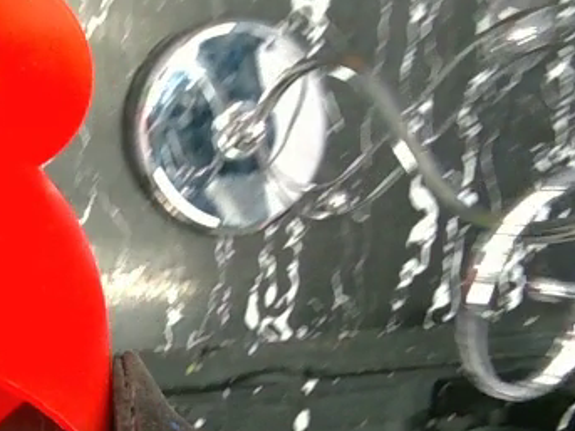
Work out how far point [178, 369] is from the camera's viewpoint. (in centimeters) 51.5
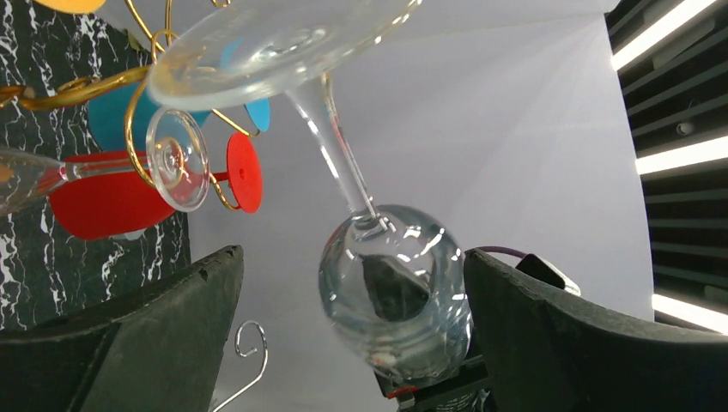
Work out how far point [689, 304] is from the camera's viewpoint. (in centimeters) 205.6
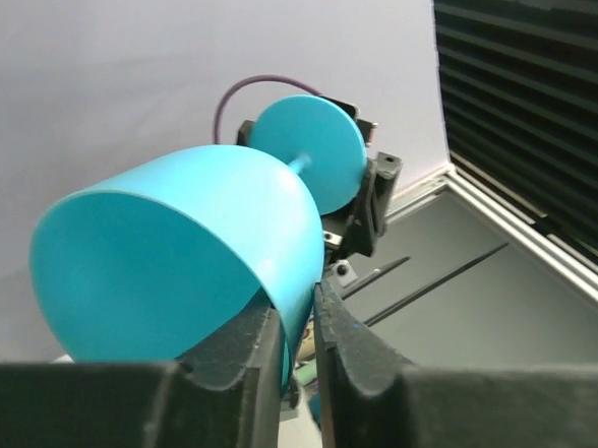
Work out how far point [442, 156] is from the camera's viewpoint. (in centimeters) 85.4
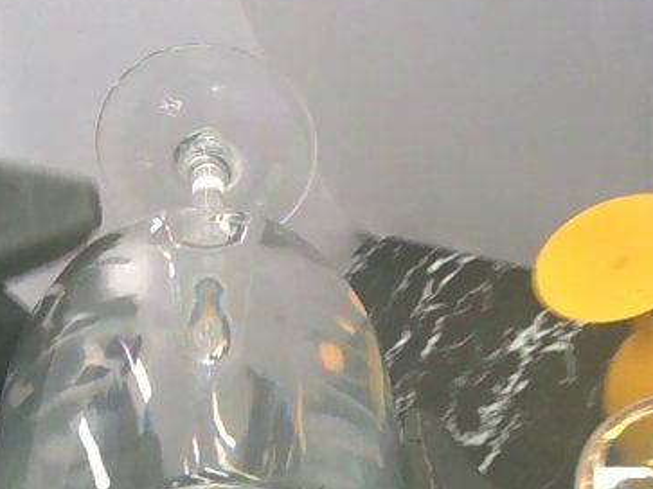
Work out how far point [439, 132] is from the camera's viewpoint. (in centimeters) 77.0
